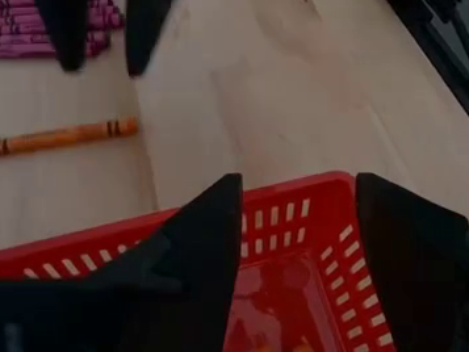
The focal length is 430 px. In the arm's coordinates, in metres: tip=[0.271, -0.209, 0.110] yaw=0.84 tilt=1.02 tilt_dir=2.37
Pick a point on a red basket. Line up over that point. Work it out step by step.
Red basket: pixel (305, 297)
Where the gripper would land: (275, 313)
Offset right in the picture ≈ 0.014 m
Offset up in the picture ≈ 0.007 m
Picture right, in the arm's axes = (cos(yaw), sin(yaw)) = (cos(0.84), sin(0.84)) = (0.667, 0.745)
Picture up, in the arm's axes = (-sin(yaw), cos(yaw)) = (-0.745, 0.667)
Move = offset right × picture right + offset up × picture up = 0.014 × (0.667, 0.745) + 0.007 × (-0.745, 0.667) = (0.004, 0.015) m
Goal = tip + move = (0.271, -0.209) + (0.004, 0.015) = (0.275, -0.194) m
Distance to move = √(0.004² + 0.015²) = 0.016 m
Already lined up (within 0.02 m)? 0.016 < 0.02, so yes
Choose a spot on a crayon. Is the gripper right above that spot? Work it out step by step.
Crayon: pixel (114, 129)
Where the gripper would land: (275, 313)
Offset right in the picture ≈ -0.095 m
Offset up in the picture ≈ 0.099 m
Picture right, in the arm's axes = (cos(yaw), sin(yaw)) = (cos(0.84), sin(0.84)) = (0.667, 0.745)
Picture up, in the arm's axes = (-sin(yaw), cos(yaw)) = (-0.745, 0.667)
Move = offset right × picture right + offset up × picture up = -0.095 × (0.667, 0.745) + 0.099 × (-0.745, 0.667) = (-0.137, -0.005) m
Goal = tip + move = (0.271, -0.209) + (-0.137, -0.005) = (0.134, -0.214) m
Distance to move = √((-0.137)² + (-0.005)²) = 0.137 m
Lined up (within 0.02 m)? 0.137 ≥ 0.02, so no
